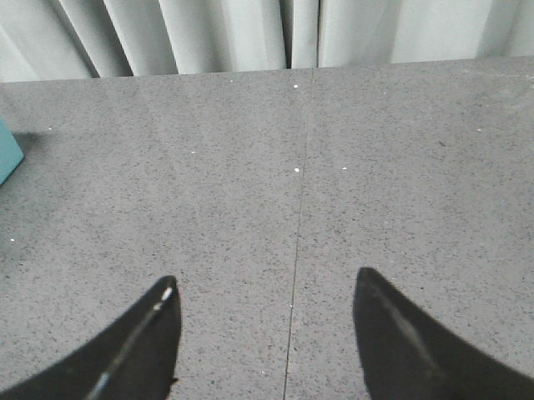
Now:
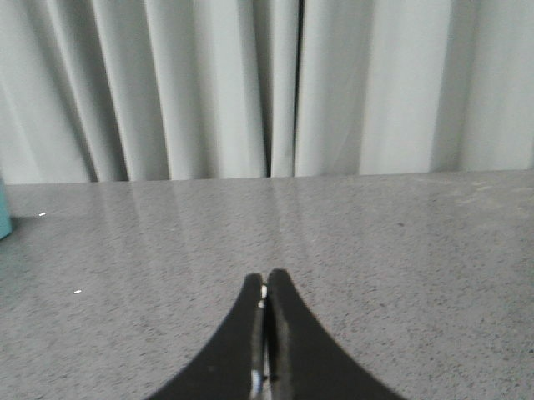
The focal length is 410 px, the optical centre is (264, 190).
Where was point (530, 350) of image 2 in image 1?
out of view
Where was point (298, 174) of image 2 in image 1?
[322, 65]
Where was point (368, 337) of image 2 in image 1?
hidden
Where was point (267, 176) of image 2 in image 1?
[287, 68]
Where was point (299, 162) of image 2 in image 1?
[326, 50]
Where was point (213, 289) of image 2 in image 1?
[246, 236]
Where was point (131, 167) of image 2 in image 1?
[132, 59]
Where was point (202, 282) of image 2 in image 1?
[234, 227]
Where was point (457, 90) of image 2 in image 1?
out of view
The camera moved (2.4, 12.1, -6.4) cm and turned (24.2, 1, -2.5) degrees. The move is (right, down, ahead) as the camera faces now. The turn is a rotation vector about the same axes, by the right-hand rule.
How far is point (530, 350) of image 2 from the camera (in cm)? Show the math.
Same point in image 1: out of view, so can't triangulate
Depth ≈ 34.4 cm
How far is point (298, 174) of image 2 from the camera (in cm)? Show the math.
Same point in image 1: (322, 65)
Lens distortion: small
With the camera's turn undone = (322, 65) rotated by (-24.2, -1, 2.5) degrees = (314, 245)
Disparity in y = 245 - 174 = 71 px
Pixels from centre = 245 - 190 = 55 px
Depth = (focal length × move down - pixels from centre × move ahead) / disparity = (410 × 12.1 - 55 × (-6.4)) / 71 = (4961 - (-352)) / 71 = 5313 / 71 = 74.8 cm
